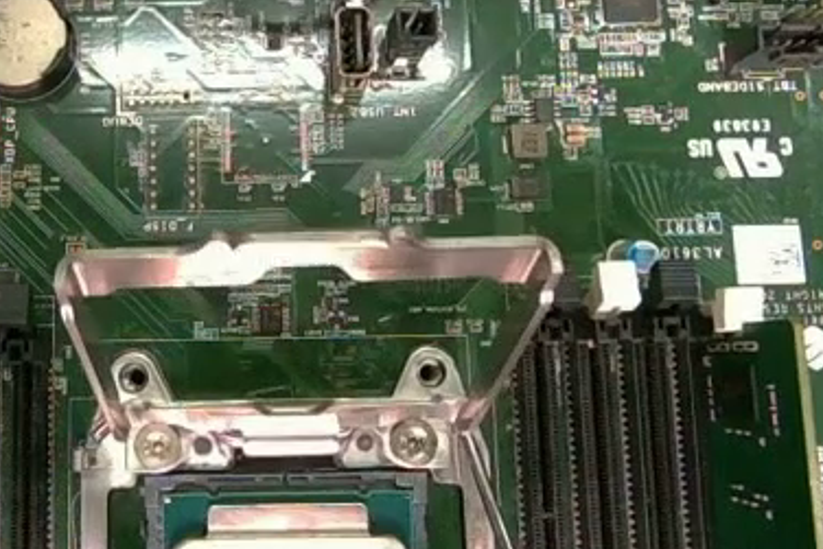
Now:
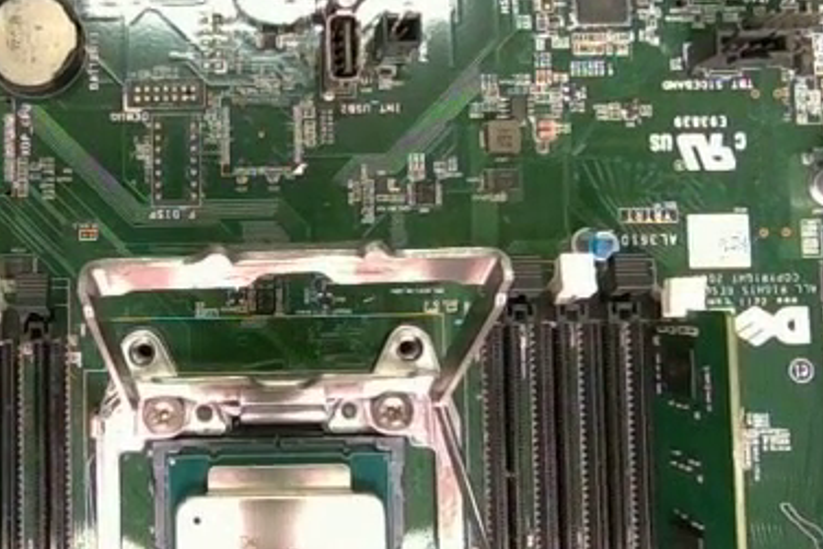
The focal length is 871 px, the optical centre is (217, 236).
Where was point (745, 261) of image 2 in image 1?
[799, 276]
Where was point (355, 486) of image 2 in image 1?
[373, 528]
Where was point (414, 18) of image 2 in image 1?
[430, 13]
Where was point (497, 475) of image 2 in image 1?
[533, 516]
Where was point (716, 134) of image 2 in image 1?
[760, 139]
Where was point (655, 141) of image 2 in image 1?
[693, 146]
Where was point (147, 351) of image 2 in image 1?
[140, 376]
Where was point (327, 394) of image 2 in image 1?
[340, 423]
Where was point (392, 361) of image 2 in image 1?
[413, 387]
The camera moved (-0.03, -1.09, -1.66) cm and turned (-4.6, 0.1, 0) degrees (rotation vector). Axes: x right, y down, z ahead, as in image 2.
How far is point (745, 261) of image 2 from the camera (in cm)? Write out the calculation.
Same point in image 1: (799, 276)
Lens distortion: too large to triangulate
Depth ≈ 18.2 cm
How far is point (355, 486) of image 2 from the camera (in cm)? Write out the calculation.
Same point in image 1: (373, 528)
Lens distortion: small
With the camera's turn undone = (373, 528) rotated by (4.6, -0.1, 0) degrees = (368, 452)
Disparity in y = 452 - 486 = -34 px
Pixels from centre = 452 - 236 = 216 px
Depth = (focal length × move down - pixels from centre × move ahead) / disparity = (871 × (-1.09) - 216 × (-1.66)) / (-34) = (-949.39 - (-358.56)) / (-34) = -590.83 / (-34) = 17.4 cm
